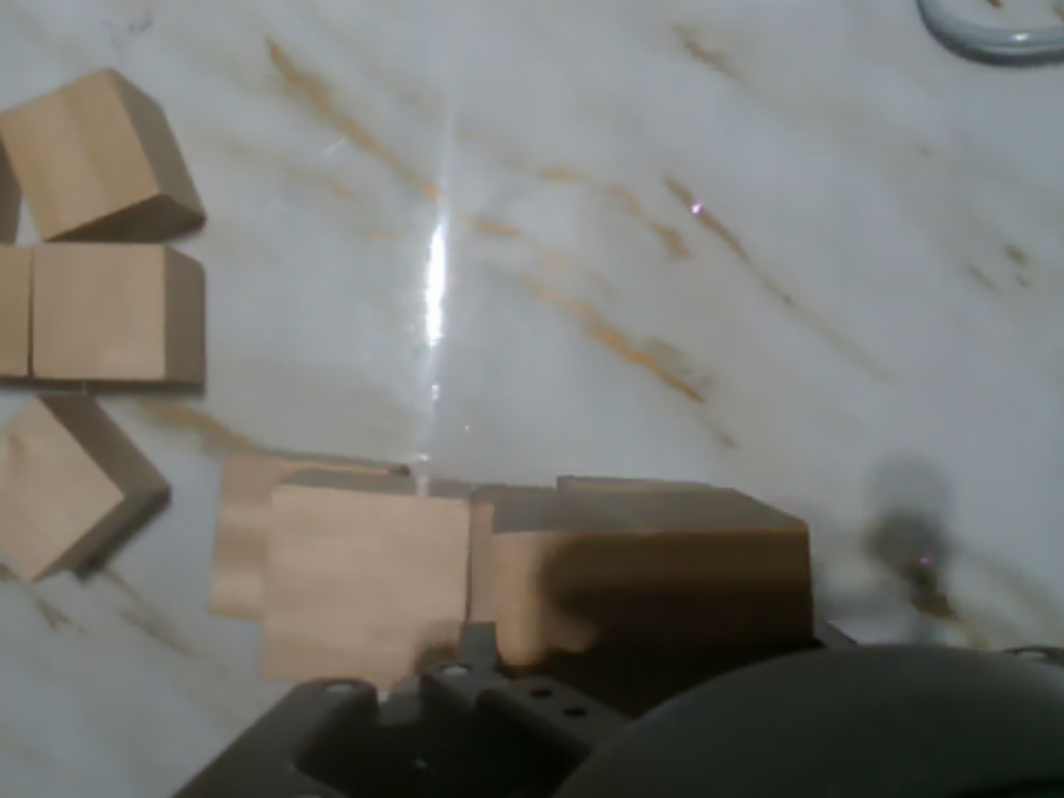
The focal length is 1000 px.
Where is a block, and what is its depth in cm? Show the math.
Pixel: (58, 484)
Edge pixels: (6, 426), (104, 543)
Span in the image = sqrt((104 - 6)^2 + (543 - 426)^2) = 153 px
Real span ≈ 5.7 cm
Distance = focal length * real span / span in the image = 1000 * 5.7 / 153 = 37.3 cm
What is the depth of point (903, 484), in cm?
40.4
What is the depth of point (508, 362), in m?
0.411
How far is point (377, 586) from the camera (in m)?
0.294
